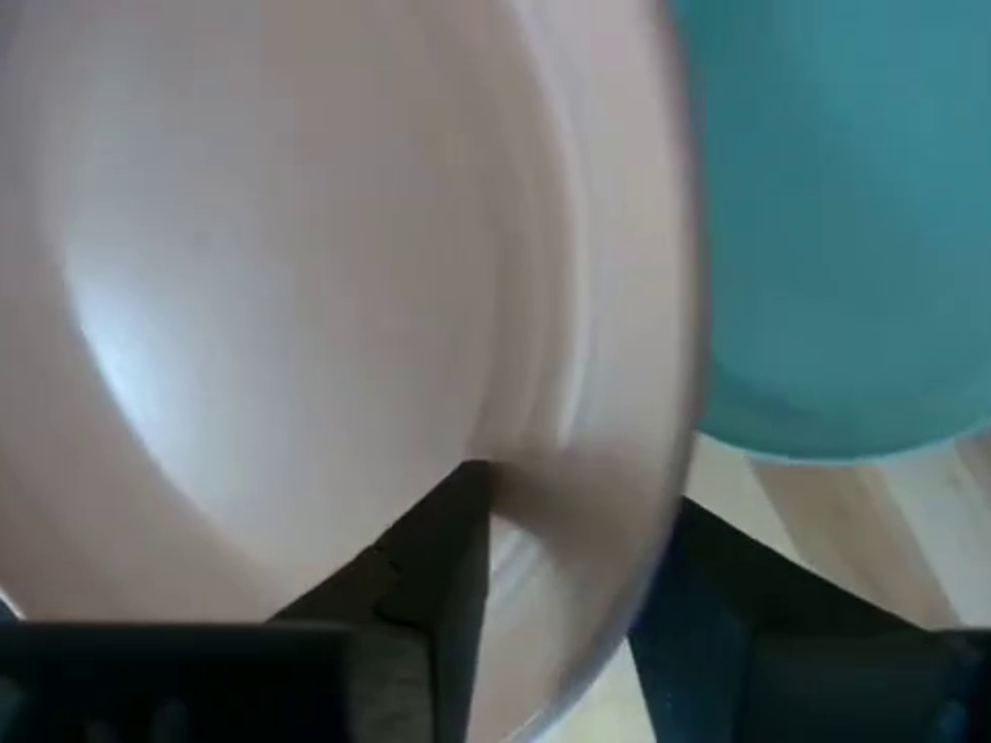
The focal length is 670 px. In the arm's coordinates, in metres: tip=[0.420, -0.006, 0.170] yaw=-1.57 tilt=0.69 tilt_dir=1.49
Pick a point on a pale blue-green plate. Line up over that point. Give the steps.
Pale blue-green plate: at (925, 126)
Where the gripper would land: (557, 493)
Offset right in the picture ≈ 0.019 m
Offset up in the picture ≈ 0.065 m
Picture right, in the arm's axes = (cos(yaw), sin(yaw)) = (cos(-1.57), sin(-1.57)) = (0.001, -1.000)
Picture up, in the arm's axes = (-sin(yaw), cos(yaw)) = (1.000, 0.001)
Move = offset right × picture right + offset up × picture up = 0.019 × (0.001, -1.000) + 0.065 × (1.000, 0.001) = (0.065, -0.019) m
New position = tip + move = (0.420, -0.006) + (0.065, -0.019) = (0.485, -0.025) m
Distance to move = √(0.065² + (-0.019)²) = 0.068 m
Lined up already (within 0.02 m)? 0.068 ≥ 0.02, so no
